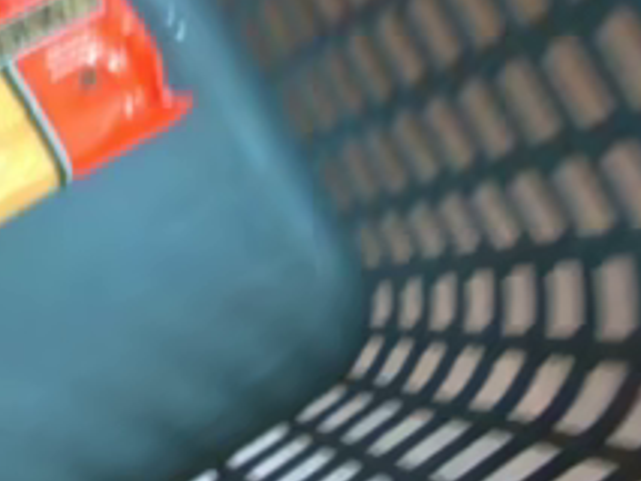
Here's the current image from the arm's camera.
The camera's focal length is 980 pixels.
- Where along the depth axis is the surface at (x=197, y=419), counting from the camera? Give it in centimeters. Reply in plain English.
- The camera is separated from the surface at (x=197, y=419) by 43.0cm.
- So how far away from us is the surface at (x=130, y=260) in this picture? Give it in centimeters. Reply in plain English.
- The distance between the lens and the surface at (x=130, y=260) is 42.8cm.
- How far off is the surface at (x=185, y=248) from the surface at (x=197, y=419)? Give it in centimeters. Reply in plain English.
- The distance separating the surface at (x=197, y=419) and the surface at (x=185, y=248) is roughly 7.6cm.
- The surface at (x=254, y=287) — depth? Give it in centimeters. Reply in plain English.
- From where the picture was taken, the surface at (x=254, y=287) is about 44.7cm away.
